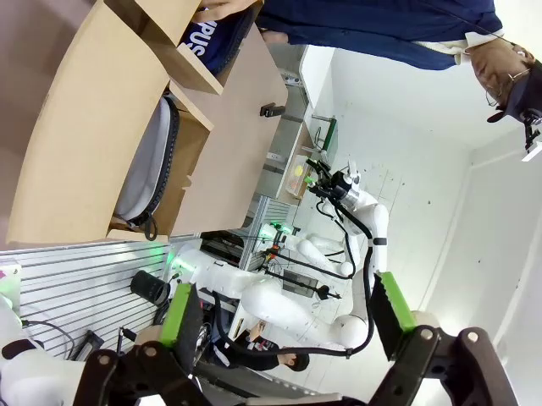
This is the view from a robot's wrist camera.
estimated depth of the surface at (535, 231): 1.76 metres
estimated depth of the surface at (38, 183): 0.23 metres
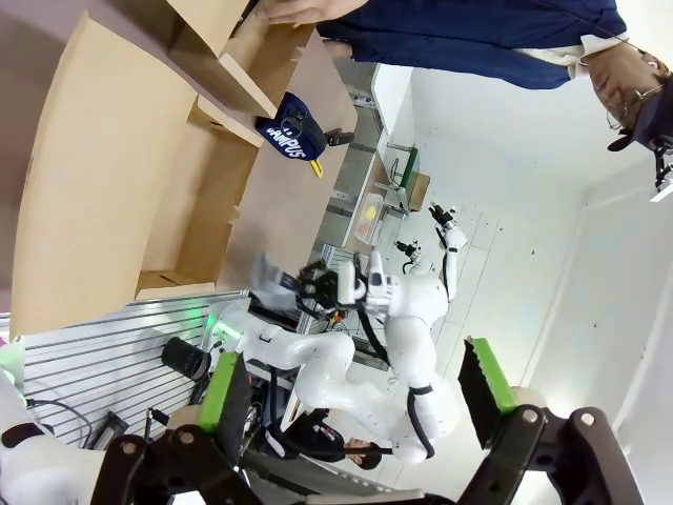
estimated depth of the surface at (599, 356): 2.25 metres
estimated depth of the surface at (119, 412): 0.74 metres
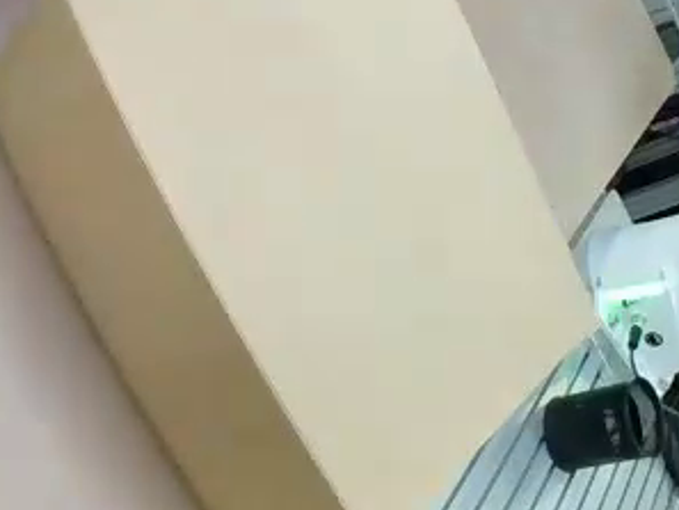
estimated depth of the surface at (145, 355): 0.33 metres
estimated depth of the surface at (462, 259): 0.38 metres
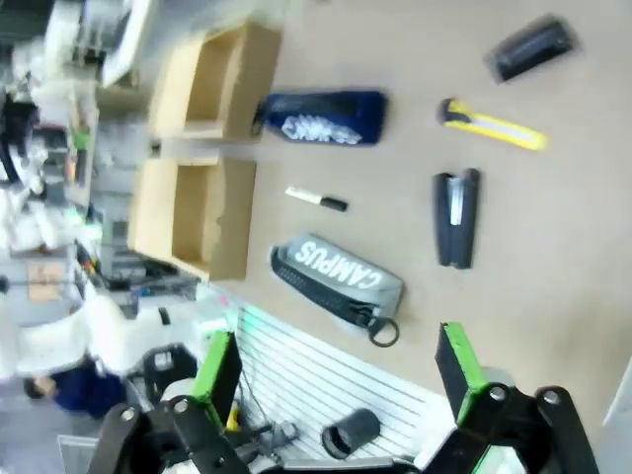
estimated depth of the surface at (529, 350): 0.36 metres
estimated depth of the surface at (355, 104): 0.45 metres
